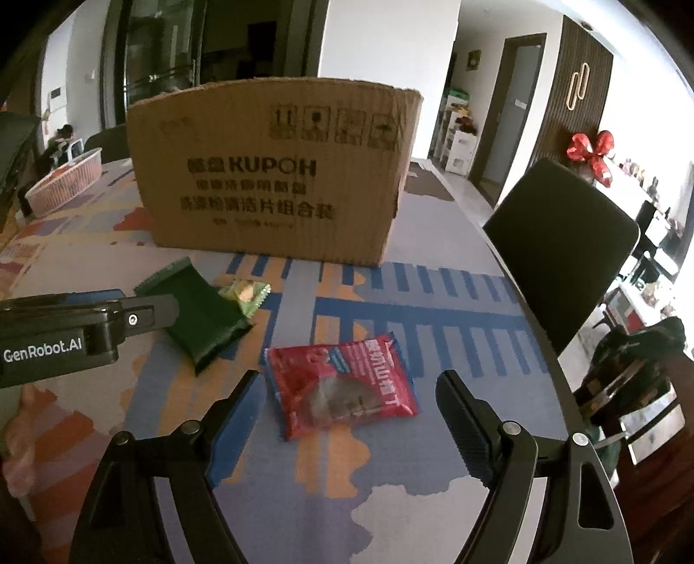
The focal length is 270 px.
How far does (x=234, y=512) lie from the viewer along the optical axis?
92 mm

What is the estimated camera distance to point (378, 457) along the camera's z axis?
0.13 meters

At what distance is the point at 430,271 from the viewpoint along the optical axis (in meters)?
0.24

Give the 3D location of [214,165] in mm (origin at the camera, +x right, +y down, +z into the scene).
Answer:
(-101, -99, 161)

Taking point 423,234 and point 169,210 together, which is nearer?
point 169,210

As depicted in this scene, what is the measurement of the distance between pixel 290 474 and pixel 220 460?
0.07m

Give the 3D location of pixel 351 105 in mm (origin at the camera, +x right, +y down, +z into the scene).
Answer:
(0, -117, 131)

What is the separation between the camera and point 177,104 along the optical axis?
0.12 metres

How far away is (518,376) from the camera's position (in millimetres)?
170

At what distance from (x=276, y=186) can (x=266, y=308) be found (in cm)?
8.9

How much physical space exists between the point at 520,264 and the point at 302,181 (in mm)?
593

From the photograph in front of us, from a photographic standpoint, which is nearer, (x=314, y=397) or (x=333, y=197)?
(x=314, y=397)

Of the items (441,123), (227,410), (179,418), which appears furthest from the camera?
(441,123)

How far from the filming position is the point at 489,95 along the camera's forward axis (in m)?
2.23

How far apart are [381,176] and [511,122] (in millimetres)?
3310

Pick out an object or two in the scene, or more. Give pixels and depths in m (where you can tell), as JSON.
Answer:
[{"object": "dark green snack pack", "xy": [204, 313], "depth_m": 0.158}, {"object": "pink basket", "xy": [65, 182]}, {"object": "small yellow-green packet", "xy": [245, 293], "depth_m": 0.177}, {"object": "cardboard box", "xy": [278, 174], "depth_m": 0.169}, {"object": "red snack pack", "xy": [343, 382], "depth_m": 0.140}]

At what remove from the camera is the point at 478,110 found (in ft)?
8.32

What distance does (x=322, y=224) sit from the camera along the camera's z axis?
0.20 m
